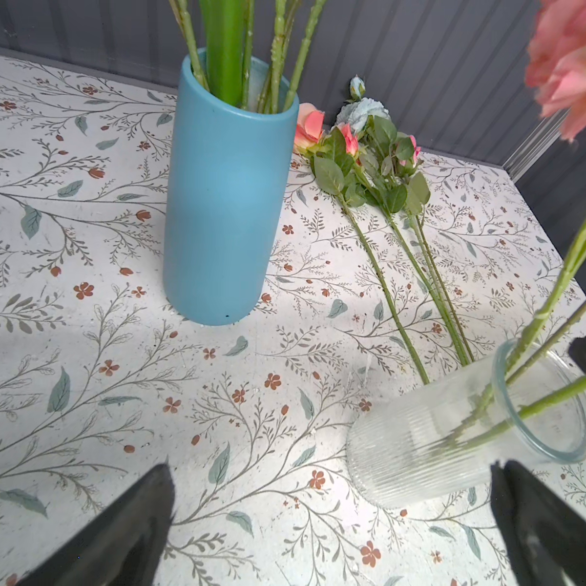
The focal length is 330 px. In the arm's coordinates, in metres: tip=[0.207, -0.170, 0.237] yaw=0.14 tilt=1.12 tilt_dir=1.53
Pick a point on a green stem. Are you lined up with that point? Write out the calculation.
Green stem: at (290, 96)
Going straight down, the gripper lands at: (231, 525)
Error right in the picture: about -0.026 m (measured in the arm's xy plane; from this camera angle, the point appears right of the landing spot)
Error up in the picture: about 0.204 m
Picture right, in the arm's axes = (cos(yaw), sin(yaw)) = (cos(0.14), sin(0.14)) = (0.990, 0.140)
Picture up, in the arm's axes = (-sin(yaw), cos(yaw)) = (-0.140, 0.990)
Move = error right * picture right + error up * picture up = -0.026 * (0.990, 0.140) + 0.204 * (-0.140, 0.990) = (-0.054, 0.198) m
Target = tip + move = (0.207, -0.170) + (-0.054, 0.198) = (0.153, 0.028) m
Length of the move = sqrt((-0.054)^2 + 0.198^2) = 0.205 m
Lined up (within 0.02 m)? 0.205 >= 0.02, so no
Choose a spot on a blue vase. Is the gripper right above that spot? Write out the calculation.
Blue vase: at (232, 145)
Going straight down, the gripper lands at: (231, 525)
Error right in the picture: about -0.053 m
Error up in the picture: about 0.167 m
Picture right, in the arm's axes = (cos(yaw), sin(yaw)) = (cos(0.14), sin(0.14)) = (0.990, 0.140)
Picture up, in the arm's axes = (-sin(yaw), cos(yaw)) = (-0.140, 0.990)
Move = error right * picture right + error up * picture up = -0.053 * (0.990, 0.140) + 0.167 * (-0.140, 0.990) = (-0.076, 0.158) m
Target = tip + move = (0.207, -0.170) + (-0.076, 0.158) = (0.131, -0.012) m
Length of the move = sqrt((-0.076)^2 + 0.158^2) = 0.175 m
Lined up (within 0.02 m)? 0.175 >= 0.02, so no
